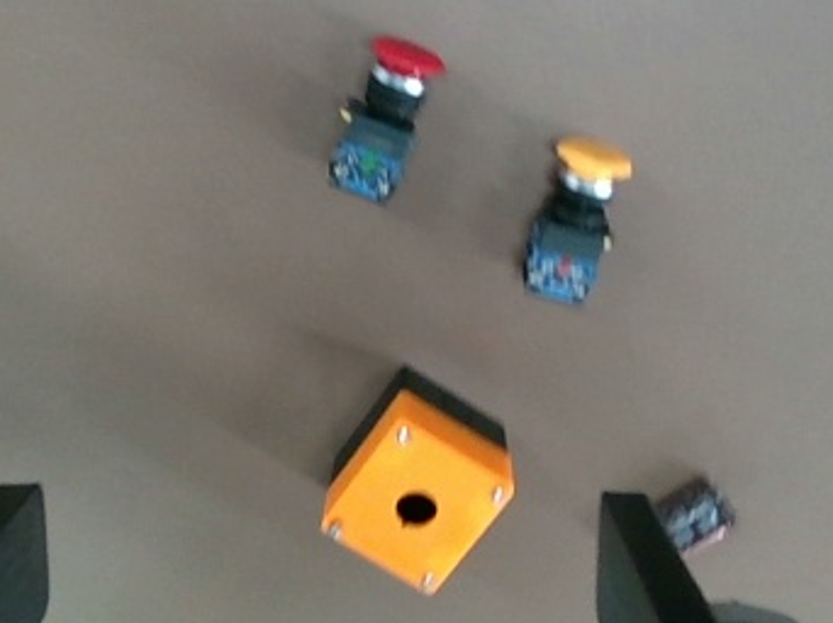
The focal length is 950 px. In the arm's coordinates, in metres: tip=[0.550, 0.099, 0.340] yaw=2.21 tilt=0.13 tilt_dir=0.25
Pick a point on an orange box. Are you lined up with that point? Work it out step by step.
Orange box: at (420, 480)
Where the gripper would land: (395, 145)
Error right in the image ≈ 0.012 m
Error up in the image ≈ -0.167 m
Image right, in the arm's axes = (cos(yaw), sin(yaw)) = (cos(2.21), sin(2.21)) = (-0.597, 0.803)
Image up, in the arm's axes = (-sin(yaw), cos(yaw)) = (-0.803, -0.597)
Move = error right × image right + error up × image up = 0.012 × (-0.597, 0.803) + (-0.167) × (-0.803, -0.597) = (0.127, 0.109) m
Goal = tip + move = (0.550, 0.099) + (0.127, 0.109) = (0.677, 0.208) m
Distance to move = √(0.127² + 0.109²) = 0.167 m
Lined up (within 0.02 m)? 0.167 ≥ 0.02, so no
